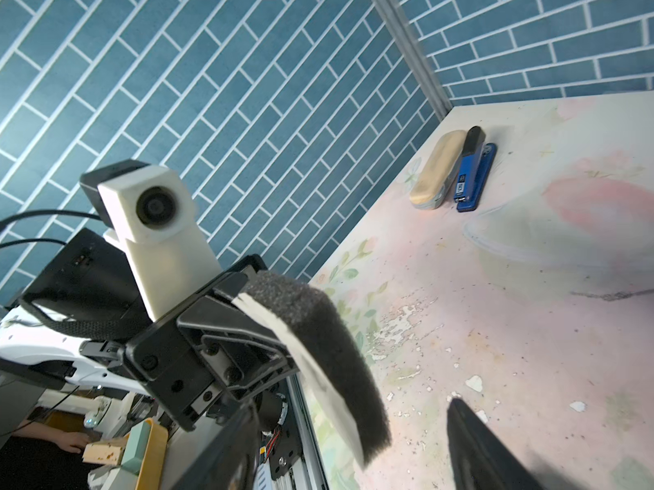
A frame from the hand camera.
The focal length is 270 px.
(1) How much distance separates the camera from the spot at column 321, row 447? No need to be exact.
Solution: 17 in.
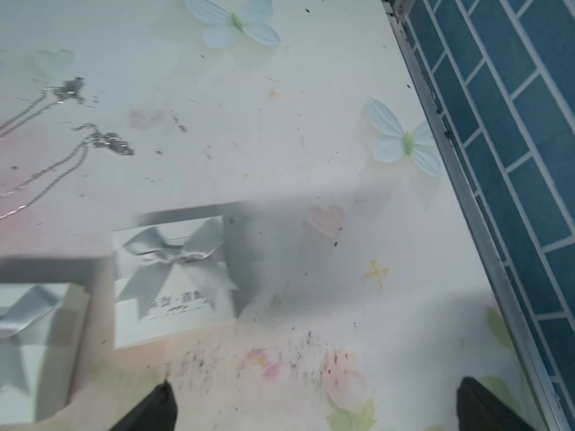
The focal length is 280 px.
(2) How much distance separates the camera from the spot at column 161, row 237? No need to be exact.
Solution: 8 in.
